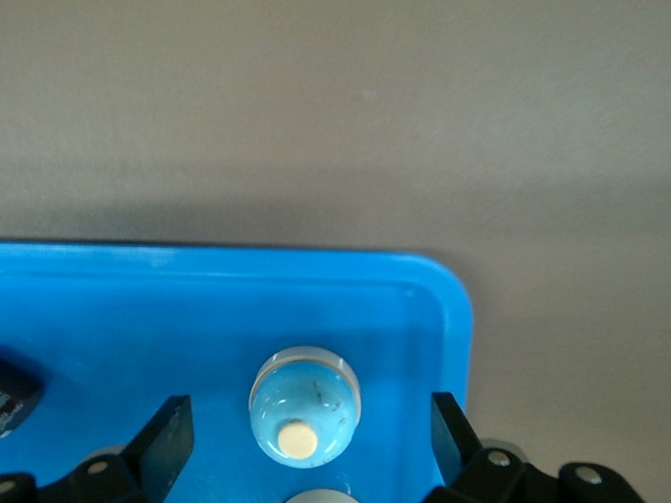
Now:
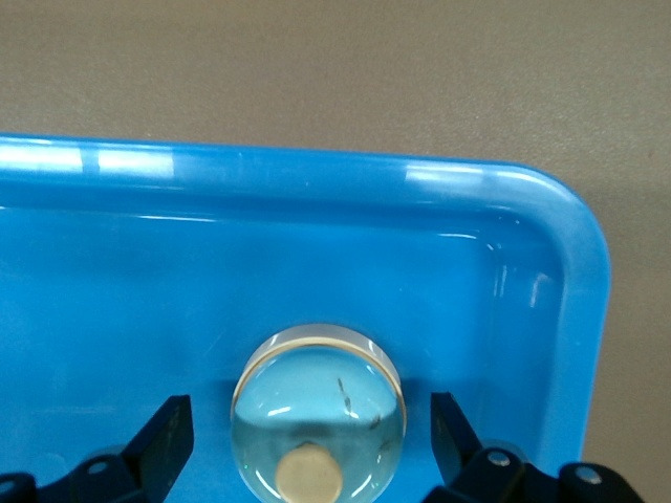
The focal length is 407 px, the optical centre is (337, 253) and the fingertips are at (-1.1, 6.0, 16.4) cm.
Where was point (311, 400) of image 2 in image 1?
[297, 395]
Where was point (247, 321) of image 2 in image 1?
[257, 344]
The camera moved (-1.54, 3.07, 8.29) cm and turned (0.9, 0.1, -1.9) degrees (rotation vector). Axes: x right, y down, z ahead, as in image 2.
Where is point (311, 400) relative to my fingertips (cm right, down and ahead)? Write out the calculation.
In image 1: (297, 395)
Lens distortion: small
With the camera's turn undone = (297, 395) rotated by (-0.9, -0.1, 1.9) degrees = (291, 401)
Disparity in x = 291 − 311 = -20 px
Pixels from centre = 291 − 337 = -46 px
Depth = (focal length × move right − pixels from centre × move ahead) ÷ disparity = (407 × (-1.54) − (-46) × 8.29) ÷ (-20) = (-626.78 − (-381.34)) ÷ (-20) = -245.44 ÷ (-20) = 12.3 cm
Right of the camera = (x − centre x) × depth ÷ focal length = (311 − 337) × 12.3 ÷ 407 = -0.8 cm
Down from the camera = (y − centre y) × depth ÷ focal length = (400 − 253) × 12.3 ÷ 407 = 4.4 cm
From the fingertips = (right, down, depth) − fingertips = (-0.8, 4.4, 12.3) − (-1.1, 6.0, 16.4) = (0.3, -1.6, -4.1) cm
Between the fingers? no
